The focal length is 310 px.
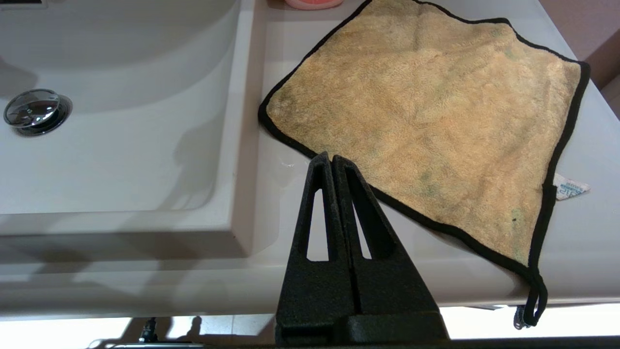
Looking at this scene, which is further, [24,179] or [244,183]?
[24,179]

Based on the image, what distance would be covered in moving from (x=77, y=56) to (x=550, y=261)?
1.919ft

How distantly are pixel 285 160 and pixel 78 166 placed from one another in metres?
0.24

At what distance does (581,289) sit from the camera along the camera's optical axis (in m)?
0.24

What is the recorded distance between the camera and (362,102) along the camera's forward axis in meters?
0.33

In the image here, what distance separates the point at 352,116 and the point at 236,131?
0.405 feet

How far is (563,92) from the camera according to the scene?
327mm

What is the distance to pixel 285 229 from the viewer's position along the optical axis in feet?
0.90

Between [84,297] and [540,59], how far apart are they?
1.682 feet

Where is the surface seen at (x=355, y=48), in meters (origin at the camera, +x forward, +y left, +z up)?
(0.370, -0.053, 0.152)

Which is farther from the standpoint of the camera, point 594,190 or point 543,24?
point 543,24

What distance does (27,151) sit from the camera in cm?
37.3

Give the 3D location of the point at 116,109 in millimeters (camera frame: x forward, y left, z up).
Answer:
(390, 246, 84)

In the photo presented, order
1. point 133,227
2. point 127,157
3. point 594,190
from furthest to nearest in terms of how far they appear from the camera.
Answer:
point 127,157, point 594,190, point 133,227

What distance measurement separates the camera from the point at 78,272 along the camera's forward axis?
0.852 feet

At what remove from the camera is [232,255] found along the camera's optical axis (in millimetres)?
255

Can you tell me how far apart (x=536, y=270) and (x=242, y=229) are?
0.764ft

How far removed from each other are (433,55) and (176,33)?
316mm

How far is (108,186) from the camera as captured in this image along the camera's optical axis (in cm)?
32.7

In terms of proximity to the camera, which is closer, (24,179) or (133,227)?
(133,227)

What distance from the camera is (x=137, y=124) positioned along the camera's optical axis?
0.37 metres

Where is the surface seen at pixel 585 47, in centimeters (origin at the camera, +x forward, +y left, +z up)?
(59.1, -52.5, 24.5)

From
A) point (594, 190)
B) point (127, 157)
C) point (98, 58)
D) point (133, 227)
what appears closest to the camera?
point (133, 227)
